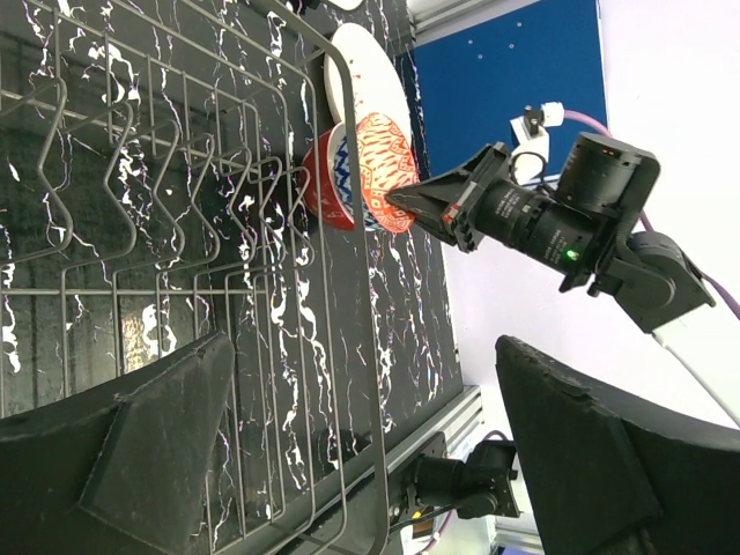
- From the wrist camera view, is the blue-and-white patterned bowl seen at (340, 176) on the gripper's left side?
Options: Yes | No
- Yes
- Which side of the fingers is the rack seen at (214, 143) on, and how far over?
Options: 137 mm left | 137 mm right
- 137 mm left
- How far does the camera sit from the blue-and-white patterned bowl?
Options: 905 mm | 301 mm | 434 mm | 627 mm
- 434 mm
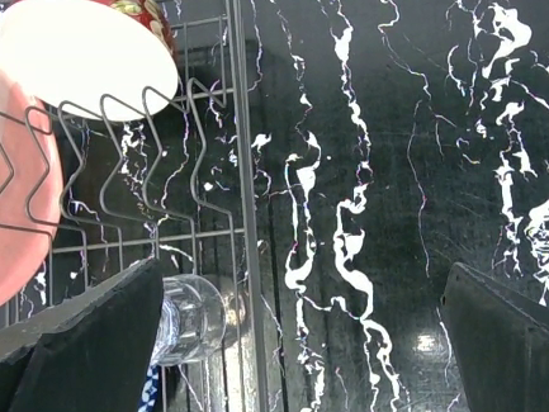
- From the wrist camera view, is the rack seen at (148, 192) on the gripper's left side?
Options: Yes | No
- Yes
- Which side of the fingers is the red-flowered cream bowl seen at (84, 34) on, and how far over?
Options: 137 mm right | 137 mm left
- 137 mm left
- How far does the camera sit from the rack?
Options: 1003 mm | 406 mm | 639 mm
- 406 mm
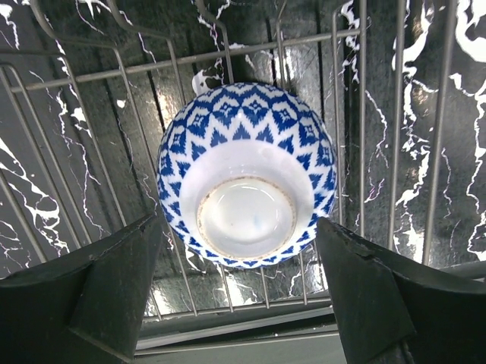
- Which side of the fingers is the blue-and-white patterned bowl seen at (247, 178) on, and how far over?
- 3 mm right
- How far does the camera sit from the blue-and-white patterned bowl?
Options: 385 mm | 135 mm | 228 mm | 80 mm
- 135 mm
